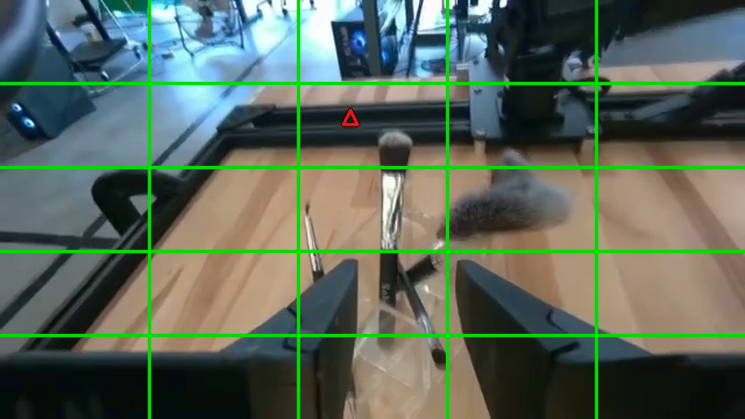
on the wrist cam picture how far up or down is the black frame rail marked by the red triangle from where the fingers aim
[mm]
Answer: 6 millimetres up
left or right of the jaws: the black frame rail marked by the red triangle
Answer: Left
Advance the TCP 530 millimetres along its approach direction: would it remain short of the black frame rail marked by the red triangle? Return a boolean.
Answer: False
